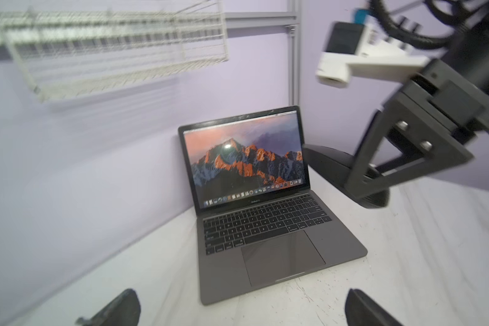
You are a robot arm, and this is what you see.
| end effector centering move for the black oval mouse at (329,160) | 81 millimetres right, 15 millimetres up. |
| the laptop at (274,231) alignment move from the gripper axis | 61 millimetres right, 197 millimetres down. |
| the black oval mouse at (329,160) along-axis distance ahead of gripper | 128 millimetres. |
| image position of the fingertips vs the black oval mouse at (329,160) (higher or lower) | Lower. |
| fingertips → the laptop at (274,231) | 355 millimetres. |
